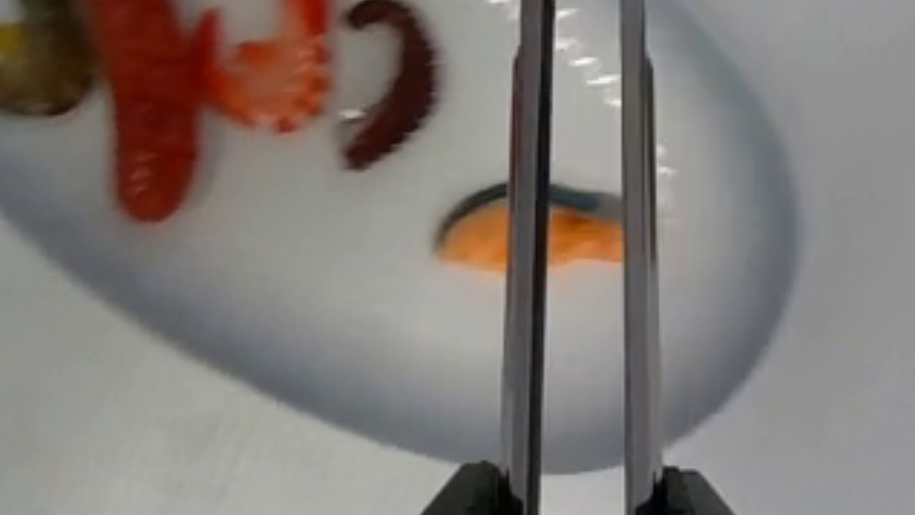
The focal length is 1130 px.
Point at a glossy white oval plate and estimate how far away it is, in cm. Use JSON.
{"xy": [294, 274], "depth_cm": 39.4}
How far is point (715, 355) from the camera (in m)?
0.41
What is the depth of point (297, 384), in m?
0.38
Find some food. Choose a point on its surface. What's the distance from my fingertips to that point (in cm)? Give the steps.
Where the fingertips would meet: pixel (588, 501), depth ≈ 14.9 cm
Food: pixel (148, 56), depth ≈ 36.3 cm
Ahead = object depth - fingertip depth = 36.3 - 14.9 = 21.4 cm
Right of the fingertips ≈ -14.6 cm
Down from the fingertips ≈ -11.7 cm
Straight-line distance = √(ahead² + right² + down²) = √(21.4² + (-14.6)² + (-11.7)²) = 28.4 cm
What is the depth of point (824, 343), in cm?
43.1
